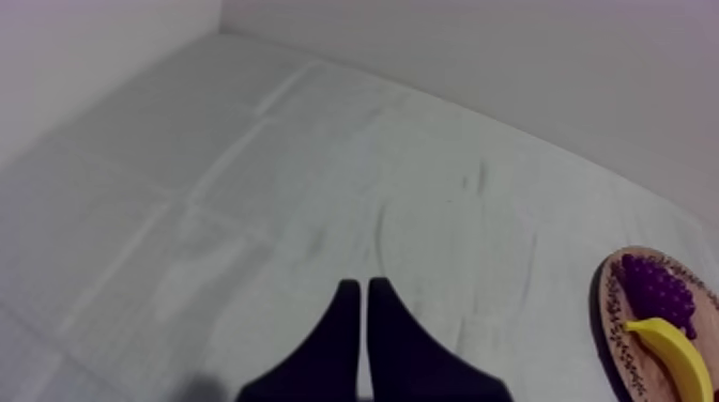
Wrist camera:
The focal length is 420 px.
<question>Pixel [595, 229] or pixel [220, 75]: which one is farther away from the camera?</question>
<answer>Pixel [220, 75].</answer>
<question>Pixel [329, 227] further away than pixel [355, 166]?</question>
<answer>Nope.</answer>
<question>Is pixel [108, 359] out past 7.1 inches from the camera?</question>
<answer>Yep.</answer>
